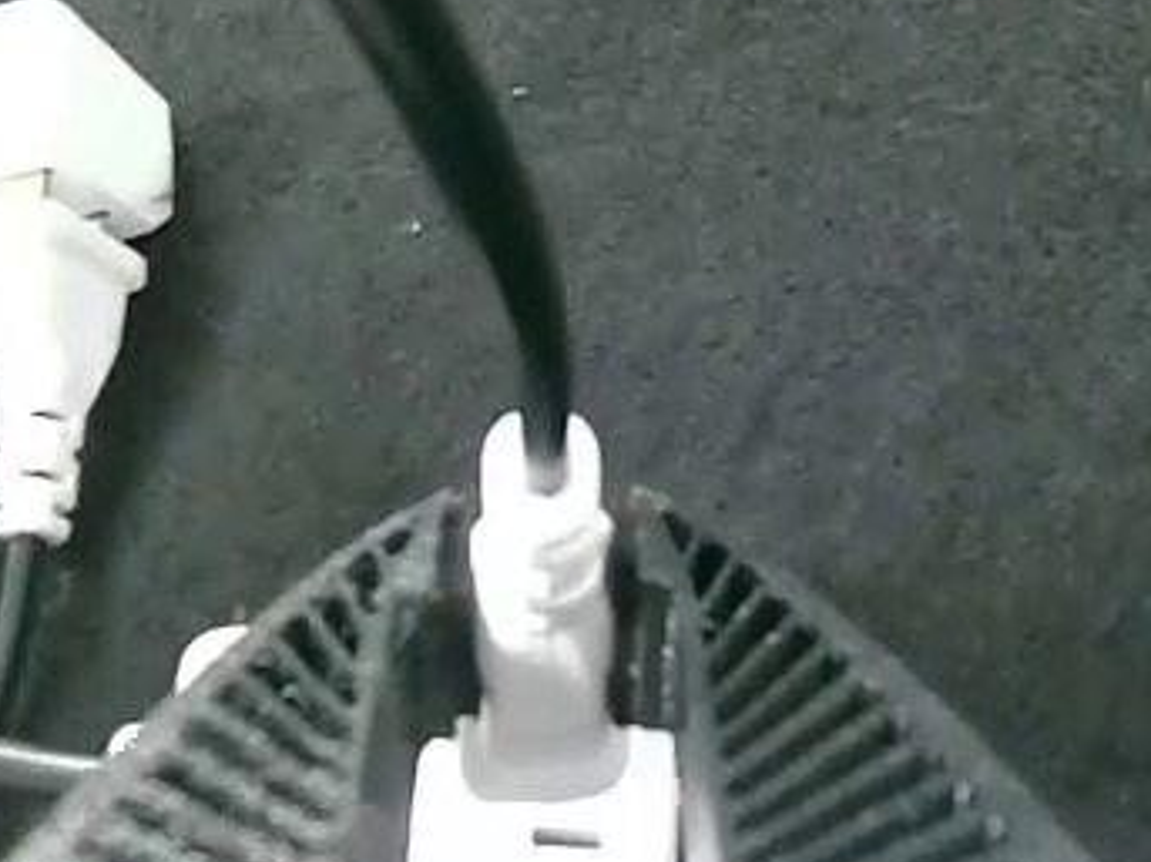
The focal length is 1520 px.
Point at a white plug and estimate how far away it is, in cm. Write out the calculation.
Location: (548, 622)
Edge pixels: (474, 607), (609, 607)
Span in the image = 609 − 474 = 135 px
Real span ≈ 1.1 cm
Distance from the camera = focal length × real span ÷ span in the image = 1520 × 1.1 ÷ 135 = 12.4 cm
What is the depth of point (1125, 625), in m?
0.155
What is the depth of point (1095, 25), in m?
0.189
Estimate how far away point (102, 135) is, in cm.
19.0
